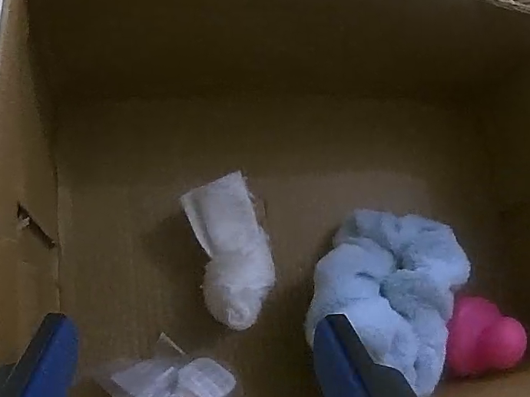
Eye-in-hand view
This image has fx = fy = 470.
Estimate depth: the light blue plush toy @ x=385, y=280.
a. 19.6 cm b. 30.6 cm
a.
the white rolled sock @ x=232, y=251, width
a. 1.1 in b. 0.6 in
a.
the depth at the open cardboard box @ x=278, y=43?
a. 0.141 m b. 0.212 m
b.
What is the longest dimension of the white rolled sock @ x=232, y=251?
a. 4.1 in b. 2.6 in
b.
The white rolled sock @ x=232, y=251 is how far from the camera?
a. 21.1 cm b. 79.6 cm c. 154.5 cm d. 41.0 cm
a.
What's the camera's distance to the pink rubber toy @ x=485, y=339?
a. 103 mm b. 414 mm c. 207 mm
c.
